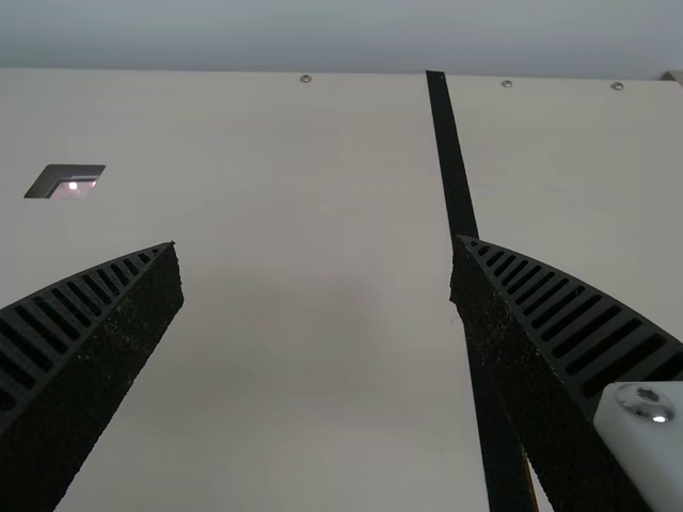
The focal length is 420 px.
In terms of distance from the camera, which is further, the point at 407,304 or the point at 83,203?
the point at 83,203

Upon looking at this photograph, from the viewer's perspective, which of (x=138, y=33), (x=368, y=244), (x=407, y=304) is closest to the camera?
(x=407, y=304)

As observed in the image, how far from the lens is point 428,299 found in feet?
1.095

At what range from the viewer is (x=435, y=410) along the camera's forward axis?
28.0 centimetres

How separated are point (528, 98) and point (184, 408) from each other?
50.5 cm

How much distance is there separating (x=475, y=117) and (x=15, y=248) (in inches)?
19.10

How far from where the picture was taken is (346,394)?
0.286 m

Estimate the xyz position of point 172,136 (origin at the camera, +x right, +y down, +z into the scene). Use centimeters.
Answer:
(-19.0, -13.4, 46.6)

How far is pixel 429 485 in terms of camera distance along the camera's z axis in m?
0.250

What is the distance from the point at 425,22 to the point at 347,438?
1.691 feet

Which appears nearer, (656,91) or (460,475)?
(460,475)

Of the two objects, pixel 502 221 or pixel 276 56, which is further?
pixel 276 56

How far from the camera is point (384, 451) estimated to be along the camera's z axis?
0.864 feet

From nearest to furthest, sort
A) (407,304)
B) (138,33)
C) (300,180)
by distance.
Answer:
(407,304)
(300,180)
(138,33)

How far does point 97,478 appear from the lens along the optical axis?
254mm

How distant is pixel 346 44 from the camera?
1.864ft

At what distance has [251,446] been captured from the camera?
0.265m

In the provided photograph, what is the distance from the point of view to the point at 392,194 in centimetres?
40.8

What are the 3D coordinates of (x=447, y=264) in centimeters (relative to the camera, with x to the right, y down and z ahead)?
(9.0, 0.7, 35.7)

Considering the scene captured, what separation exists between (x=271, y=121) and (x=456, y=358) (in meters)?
0.336

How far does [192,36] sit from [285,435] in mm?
539

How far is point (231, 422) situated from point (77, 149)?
35.6 centimetres

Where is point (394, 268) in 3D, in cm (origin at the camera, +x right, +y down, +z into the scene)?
(4.4, 1.1, 35.2)
